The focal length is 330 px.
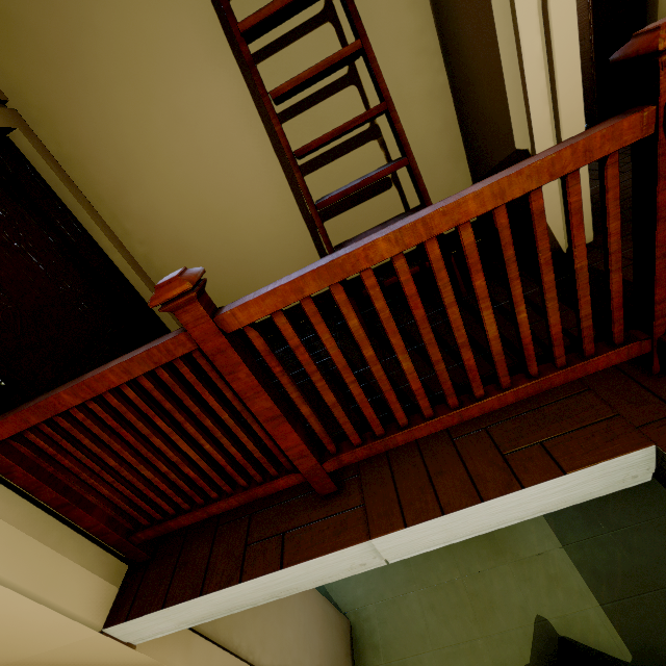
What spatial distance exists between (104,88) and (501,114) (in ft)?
8.09

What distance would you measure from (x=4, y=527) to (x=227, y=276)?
2.00 meters

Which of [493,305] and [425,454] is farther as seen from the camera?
[493,305]

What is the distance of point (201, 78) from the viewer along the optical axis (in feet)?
7.11

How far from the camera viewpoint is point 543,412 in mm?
1326

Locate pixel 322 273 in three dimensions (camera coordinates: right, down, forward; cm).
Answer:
(-3, -18, 99)

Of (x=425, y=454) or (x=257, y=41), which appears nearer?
(x=425, y=454)

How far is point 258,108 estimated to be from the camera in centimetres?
227

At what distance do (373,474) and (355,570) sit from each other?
0.37m

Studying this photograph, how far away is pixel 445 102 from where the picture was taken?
232 cm

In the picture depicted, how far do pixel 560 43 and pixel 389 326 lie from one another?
1.73 m

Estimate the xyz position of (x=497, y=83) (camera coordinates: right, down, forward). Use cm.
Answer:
(87, -132, 176)

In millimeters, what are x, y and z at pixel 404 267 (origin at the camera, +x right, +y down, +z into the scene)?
(218, -199, 1017)

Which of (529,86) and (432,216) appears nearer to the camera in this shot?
(432,216)

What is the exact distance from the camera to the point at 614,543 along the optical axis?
3213mm

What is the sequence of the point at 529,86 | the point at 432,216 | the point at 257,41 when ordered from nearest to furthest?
1. the point at 432,216
2. the point at 529,86
3. the point at 257,41

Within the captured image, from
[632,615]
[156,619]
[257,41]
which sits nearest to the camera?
[156,619]

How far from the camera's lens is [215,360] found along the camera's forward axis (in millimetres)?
1096

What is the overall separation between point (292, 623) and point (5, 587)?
2245mm

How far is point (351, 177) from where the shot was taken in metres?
2.51

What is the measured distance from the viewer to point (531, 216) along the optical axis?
97 cm

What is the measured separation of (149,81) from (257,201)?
956 mm

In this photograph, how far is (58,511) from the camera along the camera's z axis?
140 cm
